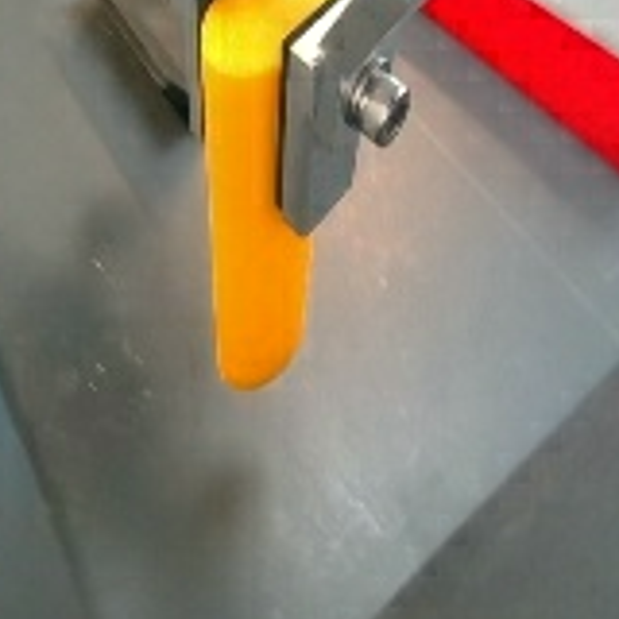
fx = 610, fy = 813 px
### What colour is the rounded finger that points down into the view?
It is orange, turning yellow near the top.

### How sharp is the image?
Slightly blurry and low in detail.

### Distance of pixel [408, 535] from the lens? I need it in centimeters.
Somewhere near 25.1 cm.

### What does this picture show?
A rounded finger held by a metal bracket with a bolt hangs over a flat, scuffed surface, with a strip of another colour in the top right corner.

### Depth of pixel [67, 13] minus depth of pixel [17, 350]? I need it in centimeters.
About 10.2 cm further away.

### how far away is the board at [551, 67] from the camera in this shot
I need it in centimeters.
It's about 35.4 cm away.

